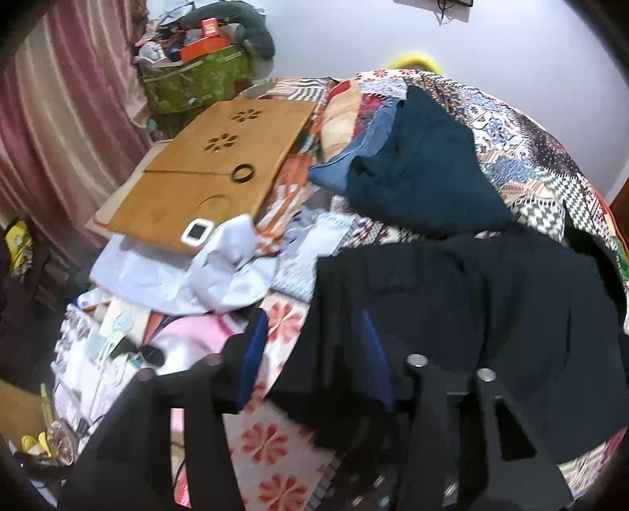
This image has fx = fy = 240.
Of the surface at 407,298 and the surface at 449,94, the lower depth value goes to the surface at 407,298.
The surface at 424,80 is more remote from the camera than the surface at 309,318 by twenty-eight centimetres.
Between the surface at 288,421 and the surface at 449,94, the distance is seventy-eight centimetres.
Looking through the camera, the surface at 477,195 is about thirty centimetres away.
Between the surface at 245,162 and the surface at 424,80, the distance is fifty-four centimetres.
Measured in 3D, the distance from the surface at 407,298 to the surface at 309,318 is nine centimetres.
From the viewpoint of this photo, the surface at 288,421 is seventeen centimetres away.
